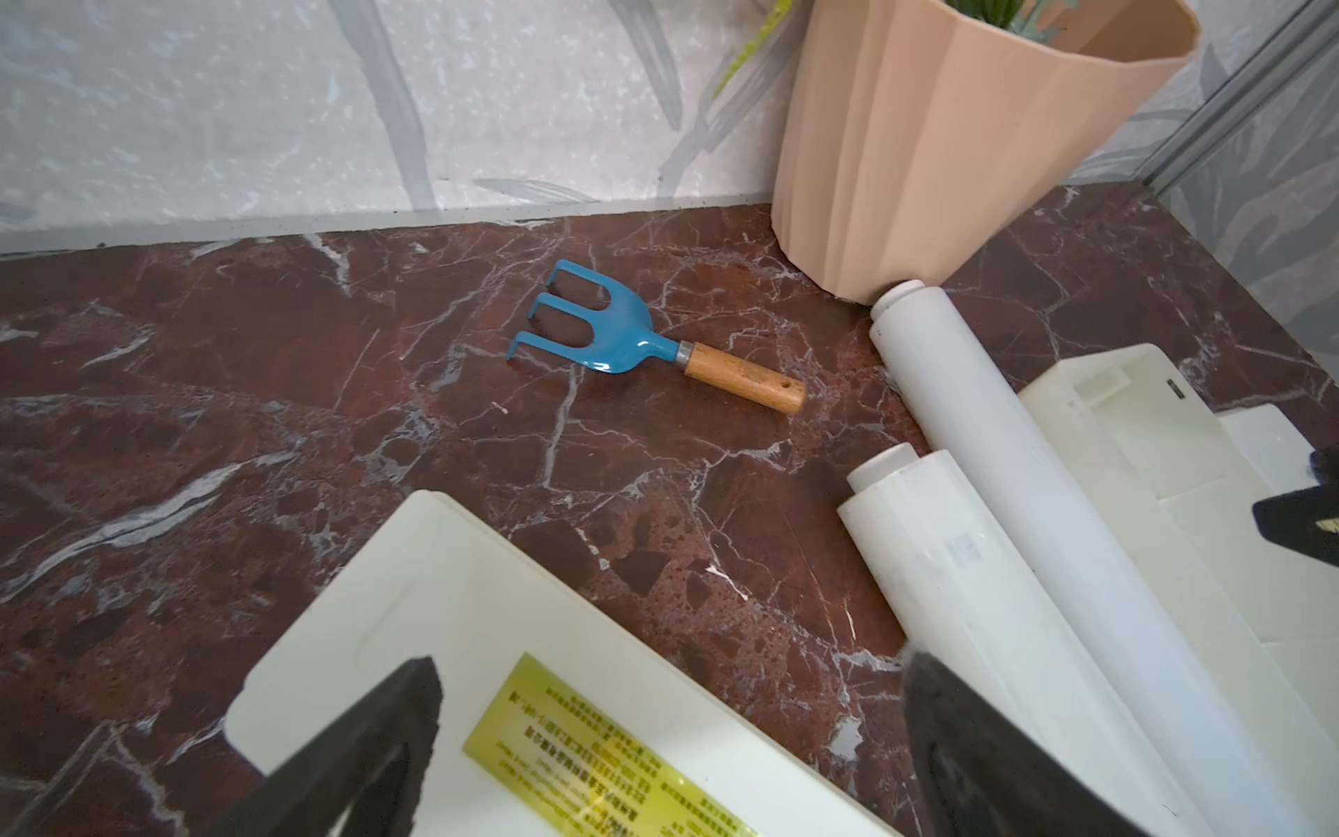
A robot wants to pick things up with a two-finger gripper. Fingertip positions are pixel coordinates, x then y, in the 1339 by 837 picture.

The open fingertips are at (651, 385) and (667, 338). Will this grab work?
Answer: Yes

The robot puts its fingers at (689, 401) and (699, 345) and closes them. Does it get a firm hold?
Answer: Yes

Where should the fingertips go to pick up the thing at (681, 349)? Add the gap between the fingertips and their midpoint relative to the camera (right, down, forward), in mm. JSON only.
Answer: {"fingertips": [[667, 402], [690, 334]], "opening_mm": 57, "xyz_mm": [9, -32, 320]}

